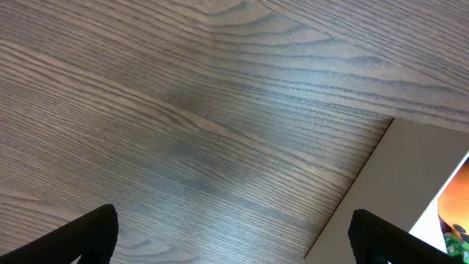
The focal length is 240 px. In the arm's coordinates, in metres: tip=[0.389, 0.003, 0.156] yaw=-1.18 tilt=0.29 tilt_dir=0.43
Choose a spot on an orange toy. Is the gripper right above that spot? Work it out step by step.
Orange toy: pixel (453, 199)
Spot straight below the gripper: (236, 138)
Gap right in the image ≈ 0.192 m
Gap up in the image ≈ -0.042 m
Image right, in the arm's axes = (cos(yaw), sin(yaw)) = (cos(-1.18), sin(-1.18)) = (0.381, -0.925)
Image up, in the arm's axes = (-sin(yaw), cos(yaw)) = (0.925, 0.381)
Move = gap right × image right + gap up × image up = 0.192 × (0.381, -0.925) + (-0.042) × (0.925, 0.381) = (0.034, -0.194) m
Goal = tip + move = (0.389, 0.003) + (0.034, -0.194) = (0.423, -0.191) m
Distance to move = √(0.034² + (-0.194)²) = 0.197 m
Lined up (within 0.02 m)? 0.197 ≥ 0.02, so no
